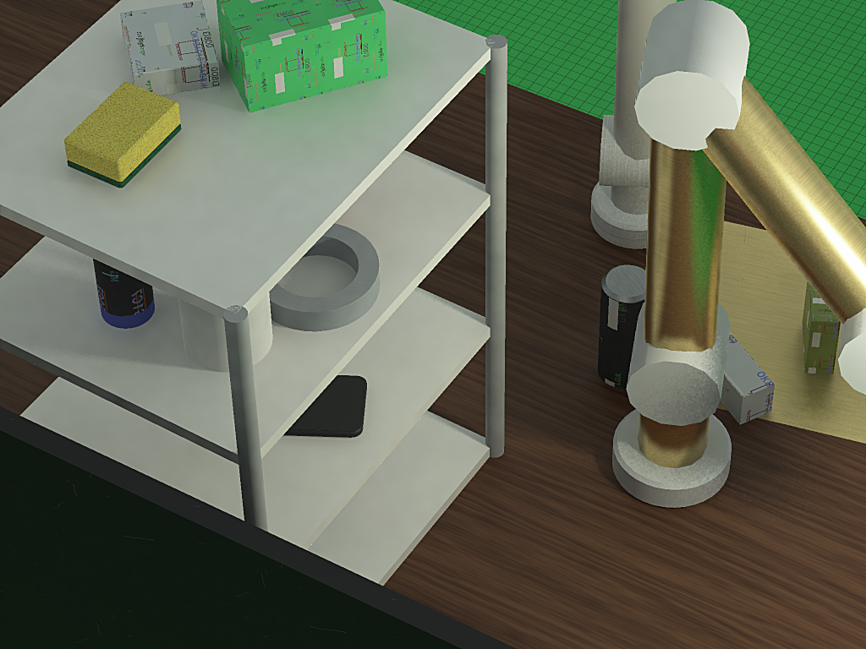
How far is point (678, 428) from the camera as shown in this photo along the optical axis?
257.2 cm

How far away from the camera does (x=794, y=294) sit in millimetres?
2825

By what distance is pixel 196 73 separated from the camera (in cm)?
224.4

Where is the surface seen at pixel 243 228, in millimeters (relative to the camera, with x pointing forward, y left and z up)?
(2139, 151, 77)

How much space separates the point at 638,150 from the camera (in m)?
2.788

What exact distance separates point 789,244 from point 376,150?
0.372 meters

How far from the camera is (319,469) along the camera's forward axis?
241.9 centimetres

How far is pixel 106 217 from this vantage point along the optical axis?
215.0cm

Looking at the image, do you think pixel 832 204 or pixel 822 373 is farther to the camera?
pixel 822 373

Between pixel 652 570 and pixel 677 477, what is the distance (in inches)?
3.91

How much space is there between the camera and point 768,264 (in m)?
2.858

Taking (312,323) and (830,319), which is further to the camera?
(830,319)

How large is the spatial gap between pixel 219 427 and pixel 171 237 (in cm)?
18.2

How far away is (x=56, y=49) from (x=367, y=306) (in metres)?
0.948

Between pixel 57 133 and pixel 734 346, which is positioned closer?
pixel 57 133

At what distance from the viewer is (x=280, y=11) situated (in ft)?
7.267

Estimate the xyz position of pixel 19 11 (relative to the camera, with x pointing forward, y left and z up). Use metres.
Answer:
(3.171, 0.492, 0.372)

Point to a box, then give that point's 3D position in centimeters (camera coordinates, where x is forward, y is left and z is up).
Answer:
(300, 47), at (220.7, 10.9, 22.9)
